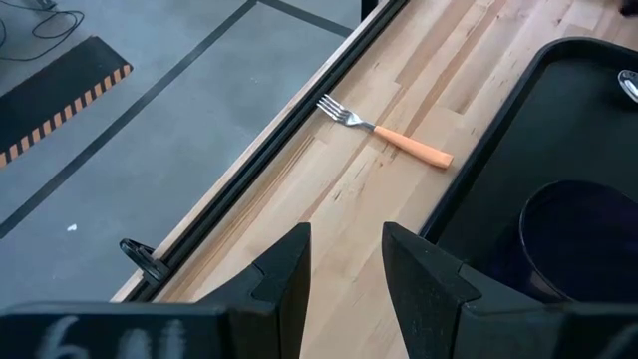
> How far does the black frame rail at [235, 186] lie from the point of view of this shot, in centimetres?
The camera is 43.3 cm from the black frame rail at [235, 186].
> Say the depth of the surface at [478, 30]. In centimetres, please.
It's roughly 52.0 cm from the lens.
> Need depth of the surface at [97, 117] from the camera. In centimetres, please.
Estimated at 170.9 cm.
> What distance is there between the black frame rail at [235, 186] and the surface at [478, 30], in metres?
It comes to 0.458 m.
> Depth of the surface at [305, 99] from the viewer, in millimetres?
Roughly 479 mm.
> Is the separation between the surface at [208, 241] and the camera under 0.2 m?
No.
